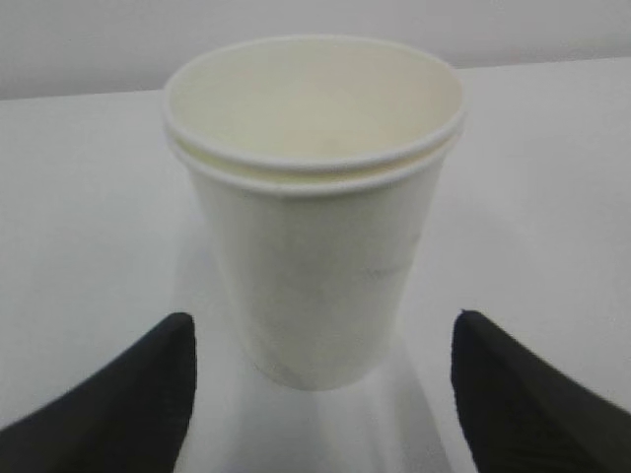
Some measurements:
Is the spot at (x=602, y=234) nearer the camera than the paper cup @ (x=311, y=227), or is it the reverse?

paper cup @ (x=311, y=227)

